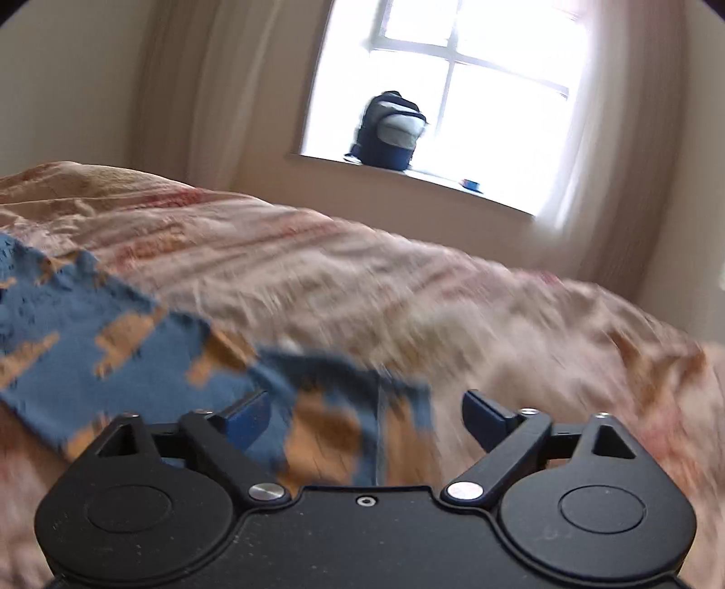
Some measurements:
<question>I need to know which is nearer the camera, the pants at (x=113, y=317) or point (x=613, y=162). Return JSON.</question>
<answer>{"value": "pants at (x=113, y=317)"}</answer>
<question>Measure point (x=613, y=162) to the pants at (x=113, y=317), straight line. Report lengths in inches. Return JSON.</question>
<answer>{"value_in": 66}</answer>
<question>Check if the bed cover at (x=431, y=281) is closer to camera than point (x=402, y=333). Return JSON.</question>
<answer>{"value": false}</answer>
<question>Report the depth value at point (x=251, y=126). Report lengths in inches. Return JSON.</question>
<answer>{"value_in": 66}</answer>
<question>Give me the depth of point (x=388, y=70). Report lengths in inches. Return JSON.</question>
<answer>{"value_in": 80}</answer>
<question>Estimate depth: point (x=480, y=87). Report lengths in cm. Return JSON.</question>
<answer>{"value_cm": 188}</answer>
